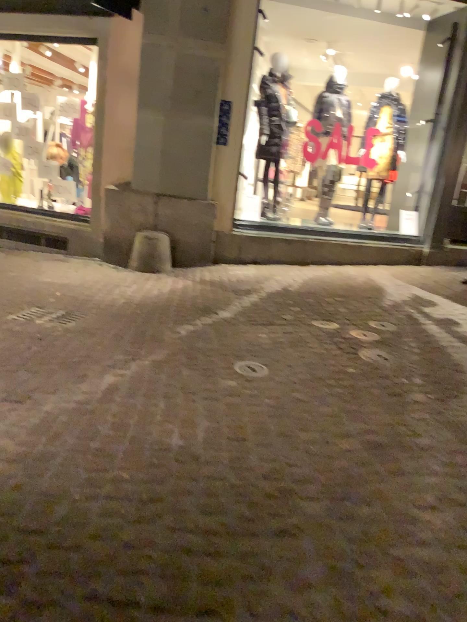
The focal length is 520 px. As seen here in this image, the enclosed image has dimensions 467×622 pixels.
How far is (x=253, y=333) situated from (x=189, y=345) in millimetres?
538

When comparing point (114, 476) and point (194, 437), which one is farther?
point (194, 437)

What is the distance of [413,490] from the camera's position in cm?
196

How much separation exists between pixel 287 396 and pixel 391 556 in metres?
1.19

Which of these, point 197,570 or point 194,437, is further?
point 194,437

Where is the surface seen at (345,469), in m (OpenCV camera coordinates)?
(0.45, 0.66, 2.08)

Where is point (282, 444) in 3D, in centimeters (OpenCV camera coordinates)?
(21, 61, 223)

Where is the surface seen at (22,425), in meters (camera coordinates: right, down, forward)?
(-0.92, 0.53, 2.24)

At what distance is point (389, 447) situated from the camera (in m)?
2.27

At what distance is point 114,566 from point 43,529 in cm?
28

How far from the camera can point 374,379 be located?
303 cm

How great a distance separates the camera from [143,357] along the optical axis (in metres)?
3.16

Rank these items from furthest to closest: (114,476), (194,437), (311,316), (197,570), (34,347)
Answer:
(311,316)
(34,347)
(194,437)
(114,476)
(197,570)

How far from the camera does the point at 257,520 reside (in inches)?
67.8

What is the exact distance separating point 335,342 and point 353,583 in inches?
88.1

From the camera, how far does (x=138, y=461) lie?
2023 mm

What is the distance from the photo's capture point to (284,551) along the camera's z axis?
159cm

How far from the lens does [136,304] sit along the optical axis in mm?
4293

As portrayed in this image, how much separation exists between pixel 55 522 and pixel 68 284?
3.37 metres

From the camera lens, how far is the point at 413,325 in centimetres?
413

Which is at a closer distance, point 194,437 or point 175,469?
point 175,469

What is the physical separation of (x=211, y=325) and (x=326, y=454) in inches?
71.4

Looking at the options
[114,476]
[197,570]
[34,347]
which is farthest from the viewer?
[34,347]
